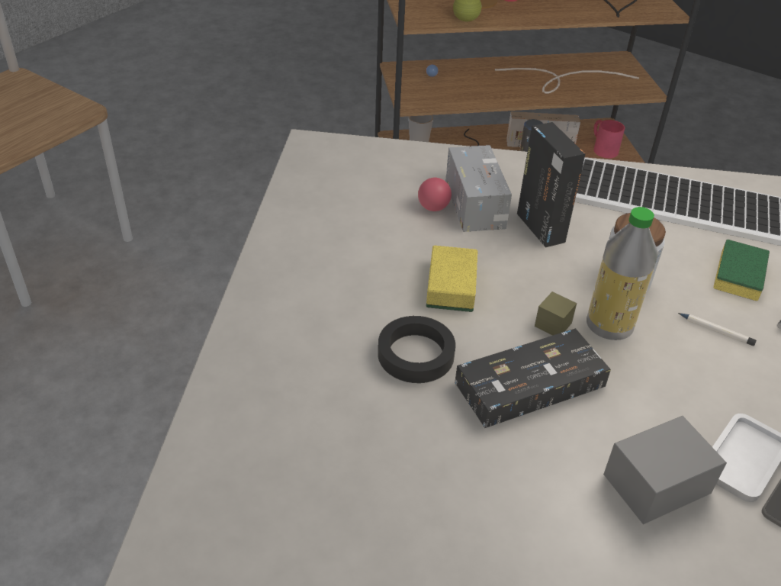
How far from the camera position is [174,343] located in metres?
2.309

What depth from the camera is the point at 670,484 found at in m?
0.940

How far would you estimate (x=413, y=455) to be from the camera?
1.034m

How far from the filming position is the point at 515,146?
7.618ft

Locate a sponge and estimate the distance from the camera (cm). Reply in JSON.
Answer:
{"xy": [452, 278], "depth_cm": 123.3}

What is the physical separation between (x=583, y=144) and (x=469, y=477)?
1.547 m

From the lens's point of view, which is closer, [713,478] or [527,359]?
[713,478]

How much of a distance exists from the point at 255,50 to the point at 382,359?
281.8 cm

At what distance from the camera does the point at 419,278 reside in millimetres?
1285

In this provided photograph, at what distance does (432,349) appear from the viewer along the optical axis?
1.173 m

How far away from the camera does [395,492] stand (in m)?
0.993

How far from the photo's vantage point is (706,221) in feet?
4.583

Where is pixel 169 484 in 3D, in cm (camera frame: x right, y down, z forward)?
(-26.3, 22.8, 99.0)

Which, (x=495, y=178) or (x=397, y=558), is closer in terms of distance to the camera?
(x=397, y=558)

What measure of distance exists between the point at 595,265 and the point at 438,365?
36.1cm

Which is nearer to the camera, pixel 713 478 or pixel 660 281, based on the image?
pixel 713 478

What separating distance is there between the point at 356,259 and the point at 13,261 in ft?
4.547

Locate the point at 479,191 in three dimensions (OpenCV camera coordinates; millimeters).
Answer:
(143, -164, 1340)
